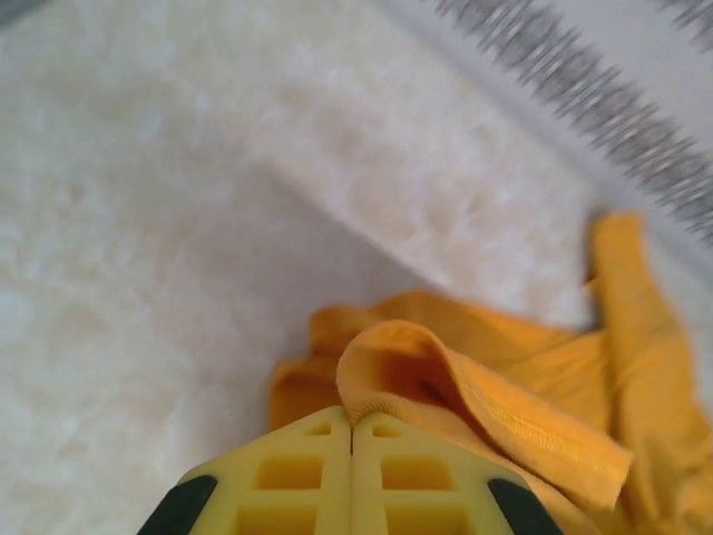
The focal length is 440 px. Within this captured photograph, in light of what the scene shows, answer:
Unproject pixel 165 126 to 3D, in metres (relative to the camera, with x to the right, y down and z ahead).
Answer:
(-0.137, -0.108, 0.325)

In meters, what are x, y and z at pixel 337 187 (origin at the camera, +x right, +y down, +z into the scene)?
(-0.010, -0.071, 0.375)

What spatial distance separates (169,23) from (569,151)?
458 millimetres

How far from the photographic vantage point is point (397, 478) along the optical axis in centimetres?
7.3

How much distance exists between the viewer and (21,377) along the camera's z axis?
23.9 centimetres

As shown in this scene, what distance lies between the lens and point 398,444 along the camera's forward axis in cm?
7.5

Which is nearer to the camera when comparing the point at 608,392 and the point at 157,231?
the point at 157,231

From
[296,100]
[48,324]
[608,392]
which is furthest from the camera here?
[608,392]

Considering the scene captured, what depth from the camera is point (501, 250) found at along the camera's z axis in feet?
1.44

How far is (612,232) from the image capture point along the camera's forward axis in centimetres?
49.7

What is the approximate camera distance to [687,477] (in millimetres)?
395

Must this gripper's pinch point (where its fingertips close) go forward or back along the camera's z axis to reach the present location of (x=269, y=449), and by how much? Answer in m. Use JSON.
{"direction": "back", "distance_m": 0.021}

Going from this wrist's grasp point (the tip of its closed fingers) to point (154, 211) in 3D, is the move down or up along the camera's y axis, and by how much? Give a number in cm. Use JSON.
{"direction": "up", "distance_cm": 7.6}

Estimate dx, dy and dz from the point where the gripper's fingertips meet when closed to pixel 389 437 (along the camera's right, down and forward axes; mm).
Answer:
(6, -5, -16)

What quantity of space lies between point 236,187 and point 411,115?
0.21 meters

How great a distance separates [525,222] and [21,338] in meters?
0.45

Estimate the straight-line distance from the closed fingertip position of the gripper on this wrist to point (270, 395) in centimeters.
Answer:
20.9

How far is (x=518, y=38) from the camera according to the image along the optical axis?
459mm

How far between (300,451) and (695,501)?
0.47 meters

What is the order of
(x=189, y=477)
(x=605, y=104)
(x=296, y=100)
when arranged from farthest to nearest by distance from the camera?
1. (x=605, y=104)
2. (x=296, y=100)
3. (x=189, y=477)

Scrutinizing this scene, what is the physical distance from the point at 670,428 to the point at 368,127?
0.41 m

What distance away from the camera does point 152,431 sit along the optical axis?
0.26 m

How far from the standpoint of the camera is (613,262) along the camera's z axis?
47.8 centimetres

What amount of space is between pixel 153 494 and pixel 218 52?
335 mm

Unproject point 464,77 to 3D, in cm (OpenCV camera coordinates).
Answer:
(13.3, -22.4, 50.5)

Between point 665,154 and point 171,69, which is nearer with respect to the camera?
point 171,69

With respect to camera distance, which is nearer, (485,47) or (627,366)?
(627,366)
